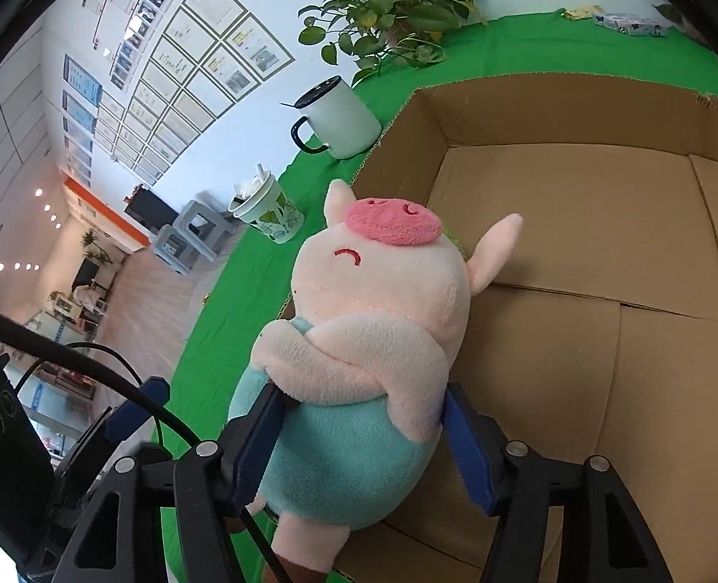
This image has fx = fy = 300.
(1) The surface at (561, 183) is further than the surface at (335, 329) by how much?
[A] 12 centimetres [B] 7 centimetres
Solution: B
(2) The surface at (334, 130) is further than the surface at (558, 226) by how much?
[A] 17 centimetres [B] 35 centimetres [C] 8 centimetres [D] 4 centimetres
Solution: A
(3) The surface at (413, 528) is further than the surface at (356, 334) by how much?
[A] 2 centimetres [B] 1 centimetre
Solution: A
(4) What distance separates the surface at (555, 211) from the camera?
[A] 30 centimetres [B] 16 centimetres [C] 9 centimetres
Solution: B
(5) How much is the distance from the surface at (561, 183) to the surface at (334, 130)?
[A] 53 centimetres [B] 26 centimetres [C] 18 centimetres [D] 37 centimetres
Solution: B
